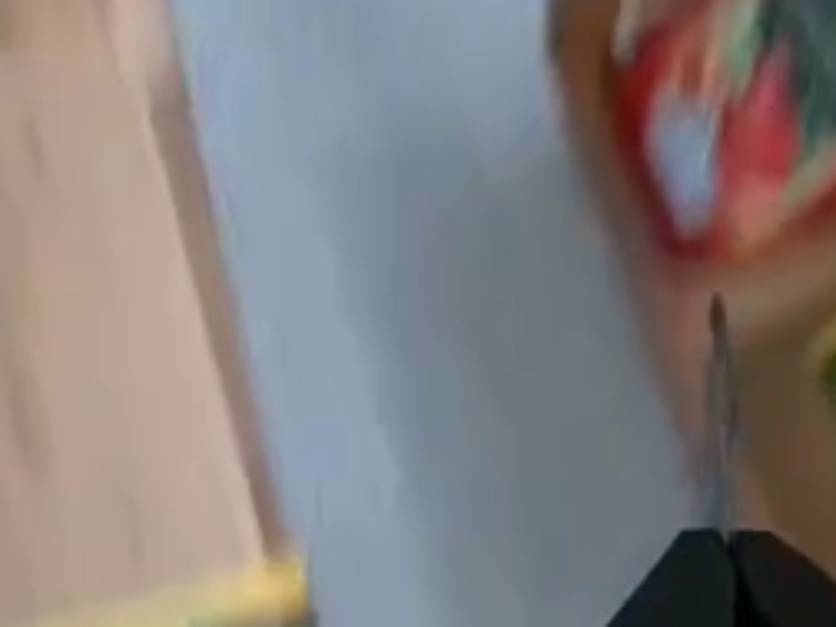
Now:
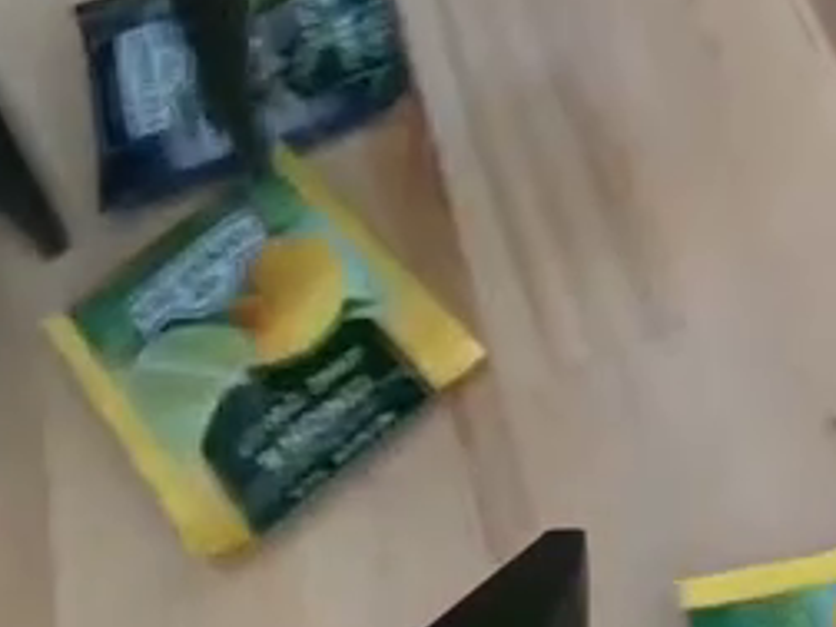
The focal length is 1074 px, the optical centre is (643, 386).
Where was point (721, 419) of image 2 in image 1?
[60, 524]
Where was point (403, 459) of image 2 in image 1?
out of view
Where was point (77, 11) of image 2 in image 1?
out of view
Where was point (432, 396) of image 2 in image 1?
out of view
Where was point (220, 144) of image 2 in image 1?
out of view
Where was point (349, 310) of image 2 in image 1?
out of view
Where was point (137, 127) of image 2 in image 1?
out of view
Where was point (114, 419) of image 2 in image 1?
out of view
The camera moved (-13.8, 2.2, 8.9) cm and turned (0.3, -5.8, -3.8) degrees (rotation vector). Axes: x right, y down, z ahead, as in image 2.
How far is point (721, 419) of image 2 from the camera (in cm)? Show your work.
Same point in image 1: (60, 524)
Lens distortion: small
With the camera's turn undone = (60, 524) rotated by (-0.3, 5.8, 3.8) degrees = (186, 489)
Disparity in x = 186 - 721 = -535 px
Pixels from centre = 186 - 643 = -457 px
Depth = (focal length * move right - pixels from centre * move ahead) / disparity = (1074 * (-13.8) - (-457) * 8.9) / (-535) = (-14821.2 - (-4067.3)) / (-535) = -10753.9 / (-535) = 20.1 cm
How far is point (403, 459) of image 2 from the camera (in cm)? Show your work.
Same point in image 1: out of view, so can't triangulate
Depth by eye ~ 20.4 cm
